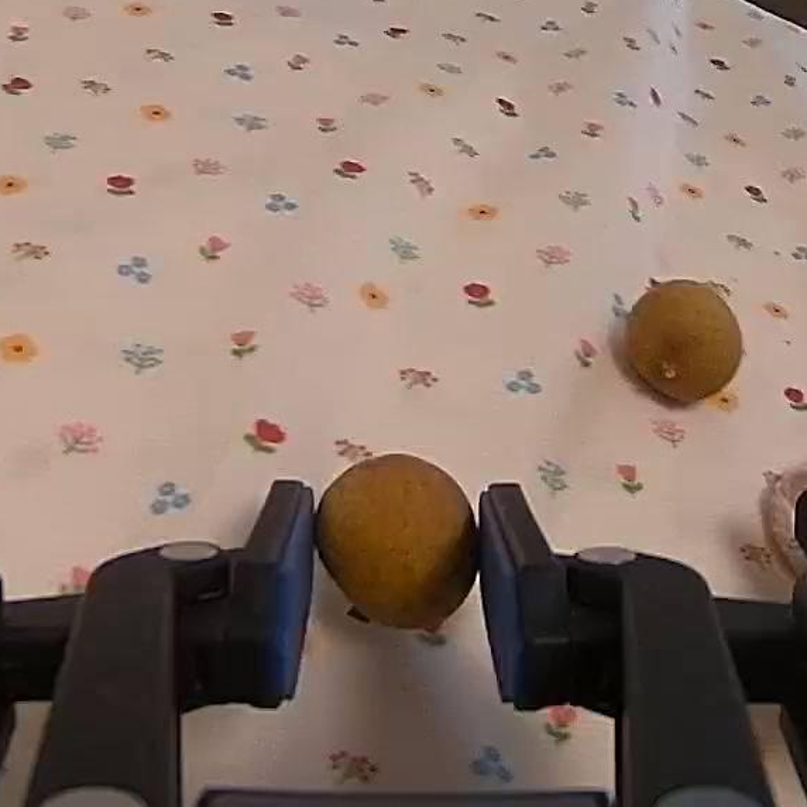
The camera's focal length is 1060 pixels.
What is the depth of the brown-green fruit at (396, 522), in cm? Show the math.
Physical size ≈ 2.4 cm
Endpoints: (396, 454), (396, 625)
Size in the image = 625 - 454 = 171 px
Distance from the camera = focal length * physical size / size in the image = 1060 * 2.4 / 171 = 14.9 cm
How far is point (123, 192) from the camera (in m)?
0.232
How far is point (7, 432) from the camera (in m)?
0.177
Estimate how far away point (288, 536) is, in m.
0.123
